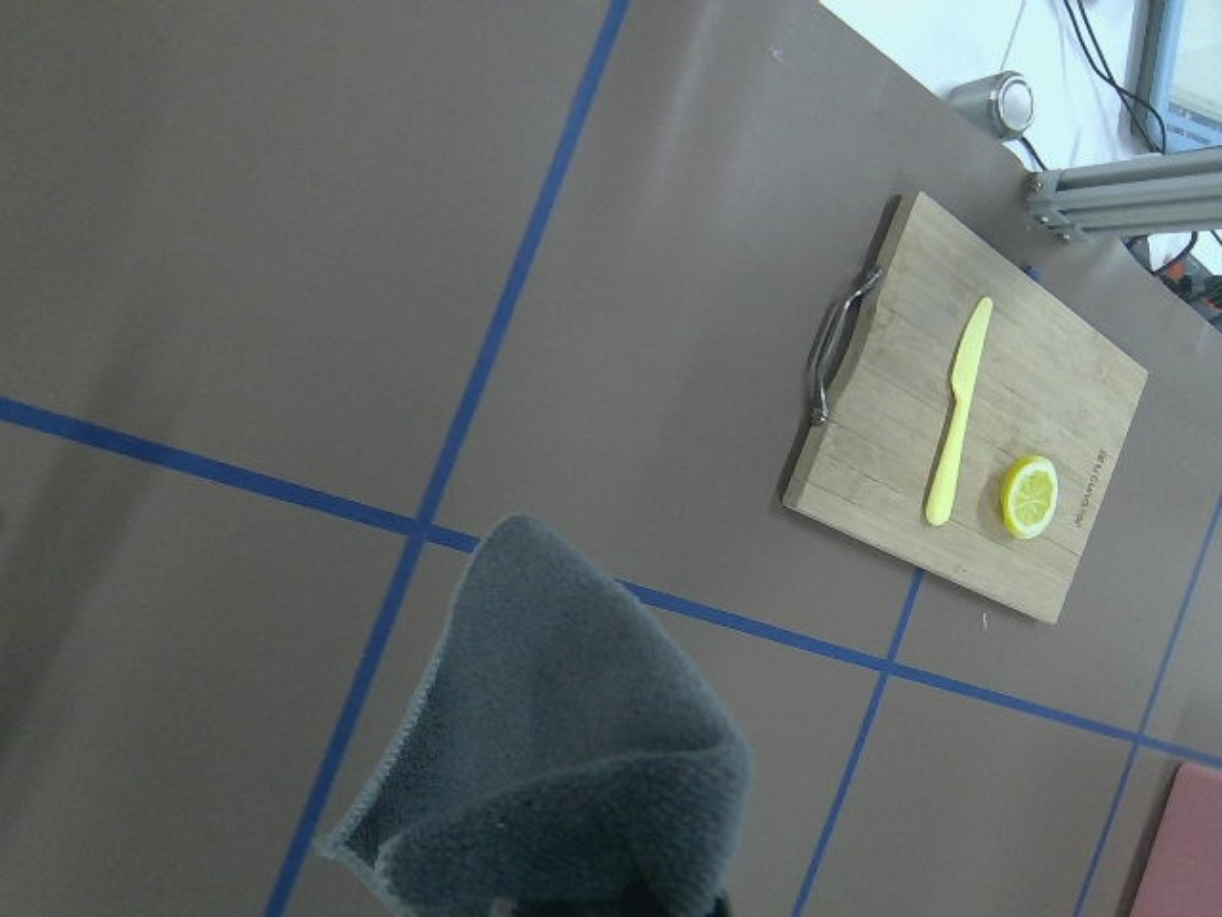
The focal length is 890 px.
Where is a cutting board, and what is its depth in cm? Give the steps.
Location: (1058, 390)
Opposite edges: (917, 565), (1030, 279)
Span in pixels = sqrt((1030 - 917)^2 + (565 - 279)^2) = 308 px
Real span: about 23.7 cm
Depth = focal length * real span / span in pixels = 890 * 23.7 / 308 = 68.5 cm
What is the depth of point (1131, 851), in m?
0.92
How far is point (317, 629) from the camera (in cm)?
47.2
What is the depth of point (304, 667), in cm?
47.2
